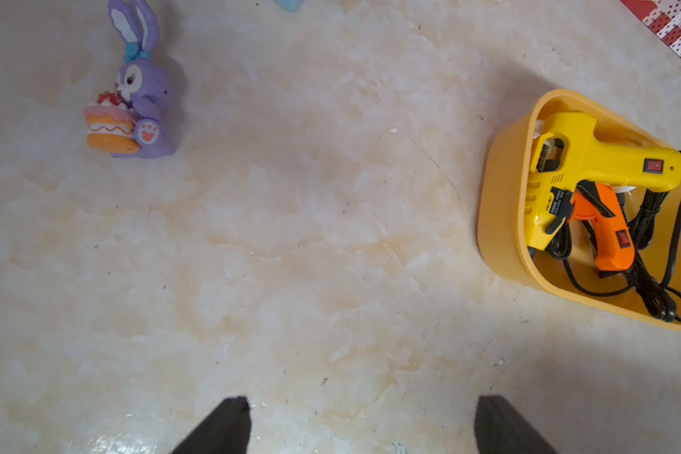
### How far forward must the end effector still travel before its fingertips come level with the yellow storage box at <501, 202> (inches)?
7.3 inches.

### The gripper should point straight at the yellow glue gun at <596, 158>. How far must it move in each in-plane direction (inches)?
7.3 inches right, then 0.7 inches up.

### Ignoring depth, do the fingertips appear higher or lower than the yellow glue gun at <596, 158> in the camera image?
Lower.

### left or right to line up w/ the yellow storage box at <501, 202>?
Right.

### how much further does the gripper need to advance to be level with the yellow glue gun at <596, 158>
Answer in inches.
7.5 inches.

